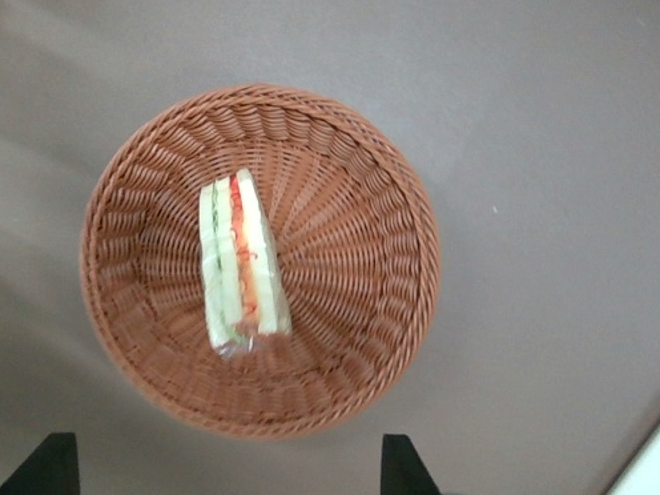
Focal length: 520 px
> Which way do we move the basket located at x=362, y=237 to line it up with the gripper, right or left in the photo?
left
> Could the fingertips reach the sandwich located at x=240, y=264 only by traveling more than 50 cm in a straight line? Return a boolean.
False
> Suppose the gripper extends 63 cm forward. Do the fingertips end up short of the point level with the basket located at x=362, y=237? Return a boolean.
False
